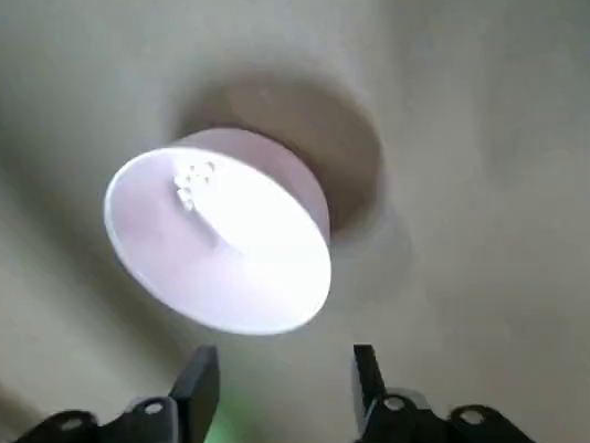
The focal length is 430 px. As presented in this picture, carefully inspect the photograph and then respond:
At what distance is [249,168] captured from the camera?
17.4cm

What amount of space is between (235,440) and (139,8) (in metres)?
0.43

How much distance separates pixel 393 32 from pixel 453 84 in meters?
0.03

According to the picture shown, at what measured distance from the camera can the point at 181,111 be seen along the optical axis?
0.22 m

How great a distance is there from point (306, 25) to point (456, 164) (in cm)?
9.2

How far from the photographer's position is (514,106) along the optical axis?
0.17 meters

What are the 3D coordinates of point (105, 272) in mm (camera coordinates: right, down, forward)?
(-145, 39, 332)

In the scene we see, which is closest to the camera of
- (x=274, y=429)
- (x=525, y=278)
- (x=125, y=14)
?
(x=125, y=14)

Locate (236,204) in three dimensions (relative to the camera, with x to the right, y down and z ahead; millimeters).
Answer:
(-33, -10, 246)

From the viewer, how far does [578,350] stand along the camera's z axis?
0.814 ft

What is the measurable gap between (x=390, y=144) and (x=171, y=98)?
112 millimetres

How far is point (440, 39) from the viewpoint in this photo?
16.5 centimetres

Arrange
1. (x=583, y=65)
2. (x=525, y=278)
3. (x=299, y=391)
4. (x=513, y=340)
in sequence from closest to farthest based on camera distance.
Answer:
(x=583, y=65) → (x=525, y=278) → (x=513, y=340) → (x=299, y=391)

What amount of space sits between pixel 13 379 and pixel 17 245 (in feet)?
0.92

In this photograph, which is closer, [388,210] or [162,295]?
[388,210]

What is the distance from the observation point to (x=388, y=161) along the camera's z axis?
0.21 metres

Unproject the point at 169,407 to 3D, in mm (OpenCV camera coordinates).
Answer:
(-31, 47, 109)

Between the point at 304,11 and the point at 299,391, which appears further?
the point at 299,391

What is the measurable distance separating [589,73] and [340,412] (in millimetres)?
314

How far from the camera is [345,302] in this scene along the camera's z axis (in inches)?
10.95

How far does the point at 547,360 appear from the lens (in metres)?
0.26

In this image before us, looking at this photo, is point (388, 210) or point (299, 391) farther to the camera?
point (299, 391)

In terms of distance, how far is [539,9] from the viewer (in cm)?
14.9
